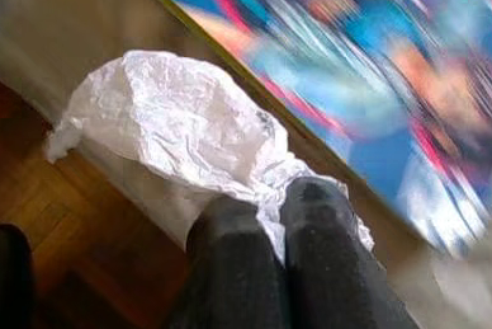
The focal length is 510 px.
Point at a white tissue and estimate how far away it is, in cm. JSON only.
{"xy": [168, 112], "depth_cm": 10.0}
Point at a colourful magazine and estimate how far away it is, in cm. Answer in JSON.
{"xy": [424, 17], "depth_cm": 20.6}
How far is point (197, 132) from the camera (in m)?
0.098
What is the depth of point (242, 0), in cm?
20.2
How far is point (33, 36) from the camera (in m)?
0.238
